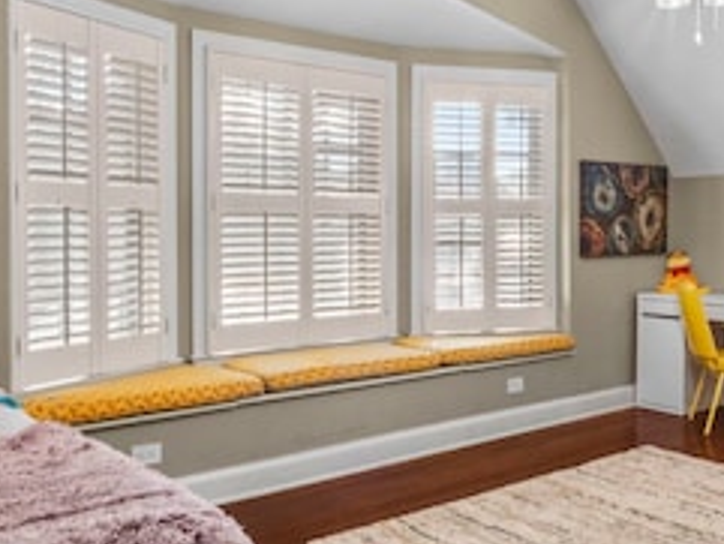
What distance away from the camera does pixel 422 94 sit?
450 cm

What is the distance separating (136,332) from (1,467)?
1.89 metres

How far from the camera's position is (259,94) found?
13.0 ft

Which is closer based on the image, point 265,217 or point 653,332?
point 265,217

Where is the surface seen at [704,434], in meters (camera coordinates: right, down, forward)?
(1.93, 0.90, 4.45)

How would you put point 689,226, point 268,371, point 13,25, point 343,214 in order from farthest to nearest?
point 689,226 > point 343,214 > point 268,371 > point 13,25

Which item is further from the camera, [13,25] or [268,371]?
[268,371]

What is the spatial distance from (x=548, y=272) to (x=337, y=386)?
170cm

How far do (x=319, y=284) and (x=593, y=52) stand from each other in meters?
2.25

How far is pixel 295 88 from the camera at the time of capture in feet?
13.4

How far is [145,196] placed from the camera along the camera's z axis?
359 cm

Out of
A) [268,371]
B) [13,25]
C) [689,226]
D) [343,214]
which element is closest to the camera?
[13,25]

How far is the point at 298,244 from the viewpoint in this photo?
4142 mm

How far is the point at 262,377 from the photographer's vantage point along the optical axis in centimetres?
353

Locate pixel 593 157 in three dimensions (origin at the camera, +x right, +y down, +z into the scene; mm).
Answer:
(1450, -717, 4887)

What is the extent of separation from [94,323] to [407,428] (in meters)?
1.59

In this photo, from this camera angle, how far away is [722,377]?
14.7 feet

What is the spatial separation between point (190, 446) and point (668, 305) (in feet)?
10.0

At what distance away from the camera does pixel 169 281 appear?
147 inches

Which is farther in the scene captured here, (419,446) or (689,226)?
(689,226)

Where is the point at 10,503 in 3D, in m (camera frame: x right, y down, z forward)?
(-0.62, 0.41, 1.51)

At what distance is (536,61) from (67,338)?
3.03 m

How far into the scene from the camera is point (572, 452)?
13.6 feet
